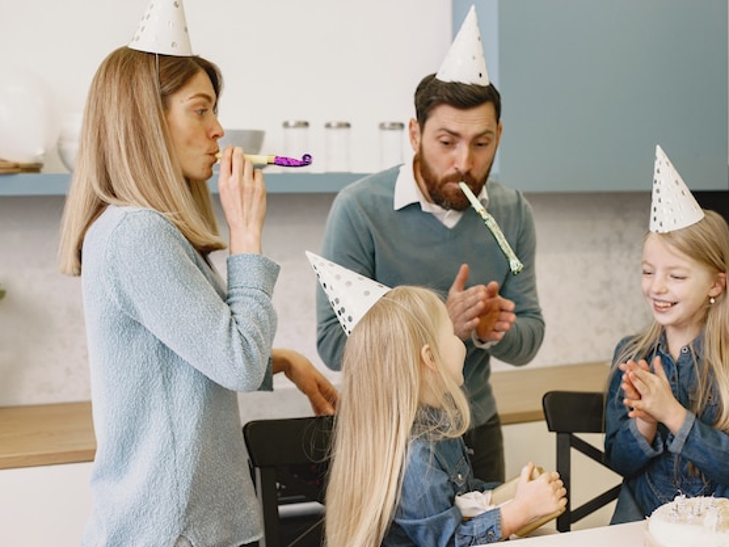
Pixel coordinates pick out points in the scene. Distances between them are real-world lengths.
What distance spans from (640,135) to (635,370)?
48.4 inches

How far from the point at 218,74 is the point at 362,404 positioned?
0.58m

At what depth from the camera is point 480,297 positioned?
6.32 feet

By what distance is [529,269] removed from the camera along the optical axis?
2.33 metres

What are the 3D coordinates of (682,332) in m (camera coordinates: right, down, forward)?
(0.63, 0.12, 2.12)

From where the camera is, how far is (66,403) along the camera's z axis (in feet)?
9.45

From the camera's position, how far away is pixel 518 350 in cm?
224

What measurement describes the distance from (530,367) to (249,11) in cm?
135

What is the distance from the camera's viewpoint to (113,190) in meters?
1.56

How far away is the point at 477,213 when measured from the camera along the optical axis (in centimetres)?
224

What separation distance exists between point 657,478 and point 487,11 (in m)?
1.39

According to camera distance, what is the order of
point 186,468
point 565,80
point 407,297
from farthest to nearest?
point 565,80 → point 407,297 → point 186,468

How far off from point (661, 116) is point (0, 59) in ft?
5.82

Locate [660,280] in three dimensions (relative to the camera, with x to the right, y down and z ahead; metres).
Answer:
(0.57, 0.01, 2.07)

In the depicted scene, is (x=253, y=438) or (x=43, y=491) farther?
(x=43, y=491)

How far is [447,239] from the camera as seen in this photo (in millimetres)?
2226

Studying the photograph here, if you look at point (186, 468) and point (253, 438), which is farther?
point (253, 438)

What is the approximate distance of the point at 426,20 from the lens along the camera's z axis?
3.09 meters

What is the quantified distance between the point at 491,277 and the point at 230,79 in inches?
41.2

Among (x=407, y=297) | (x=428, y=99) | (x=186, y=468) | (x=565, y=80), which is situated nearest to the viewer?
(x=186, y=468)

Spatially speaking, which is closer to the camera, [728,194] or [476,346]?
[476,346]

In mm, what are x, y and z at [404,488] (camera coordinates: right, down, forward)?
(63, 337, 1675)

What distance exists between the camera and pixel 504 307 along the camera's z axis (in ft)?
6.79
